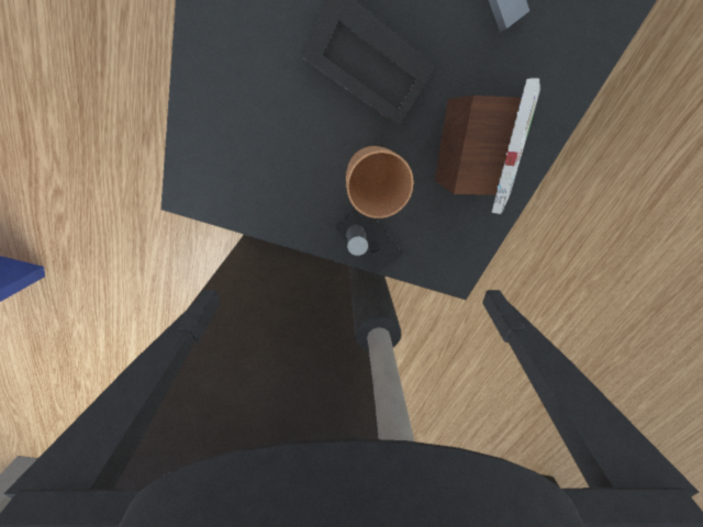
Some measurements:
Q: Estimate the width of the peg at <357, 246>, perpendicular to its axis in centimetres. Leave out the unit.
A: 2.9
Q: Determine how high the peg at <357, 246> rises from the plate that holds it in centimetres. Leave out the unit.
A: 5.0
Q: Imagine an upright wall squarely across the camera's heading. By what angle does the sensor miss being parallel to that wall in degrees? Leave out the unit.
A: 63
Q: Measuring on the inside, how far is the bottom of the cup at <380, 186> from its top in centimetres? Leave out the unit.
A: 11.4
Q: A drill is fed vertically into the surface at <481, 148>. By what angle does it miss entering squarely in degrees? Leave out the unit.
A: 0
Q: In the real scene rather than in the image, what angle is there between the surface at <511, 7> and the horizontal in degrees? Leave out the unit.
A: 0
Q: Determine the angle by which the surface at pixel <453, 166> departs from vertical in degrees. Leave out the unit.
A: 0
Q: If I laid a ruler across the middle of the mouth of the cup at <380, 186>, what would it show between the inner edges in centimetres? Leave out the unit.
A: 7.1
